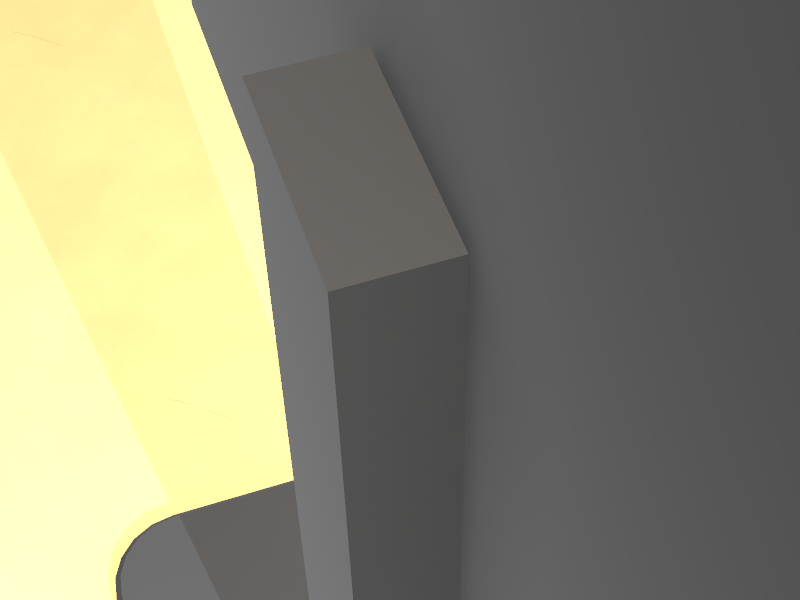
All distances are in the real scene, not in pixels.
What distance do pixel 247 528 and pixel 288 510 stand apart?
15mm

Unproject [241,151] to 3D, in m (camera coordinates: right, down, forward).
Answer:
(-0.067, -0.063, 0.676)

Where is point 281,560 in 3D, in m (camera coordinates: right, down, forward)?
(-0.040, 0.088, 0.543)

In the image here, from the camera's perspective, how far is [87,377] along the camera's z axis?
0.60 meters

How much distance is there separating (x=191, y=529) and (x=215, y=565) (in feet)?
0.06

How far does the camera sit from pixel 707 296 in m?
0.18

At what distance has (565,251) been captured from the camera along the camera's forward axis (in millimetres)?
224

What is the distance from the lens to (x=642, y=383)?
207 mm

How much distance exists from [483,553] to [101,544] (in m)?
0.26

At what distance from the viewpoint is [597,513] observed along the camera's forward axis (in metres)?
0.24

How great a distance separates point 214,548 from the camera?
546 mm

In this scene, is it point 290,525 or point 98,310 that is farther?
point 98,310

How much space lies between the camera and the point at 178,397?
1.961 feet

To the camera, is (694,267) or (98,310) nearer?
(694,267)

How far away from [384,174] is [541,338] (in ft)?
0.17

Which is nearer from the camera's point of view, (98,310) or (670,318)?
(670,318)

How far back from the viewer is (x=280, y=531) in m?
0.55

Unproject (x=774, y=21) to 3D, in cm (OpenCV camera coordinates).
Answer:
(3.4, -2.5, 14.4)

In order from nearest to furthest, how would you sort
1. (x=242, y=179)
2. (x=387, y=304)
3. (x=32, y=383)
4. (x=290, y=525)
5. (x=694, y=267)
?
(x=694, y=267), (x=387, y=304), (x=290, y=525), (x=32, y=383), (x=242, y=179)

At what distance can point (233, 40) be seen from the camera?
1.654 ft

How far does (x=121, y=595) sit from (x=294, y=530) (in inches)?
2.43

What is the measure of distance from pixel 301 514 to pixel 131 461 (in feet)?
0.59

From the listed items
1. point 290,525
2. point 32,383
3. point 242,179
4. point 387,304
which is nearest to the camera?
point 387,304
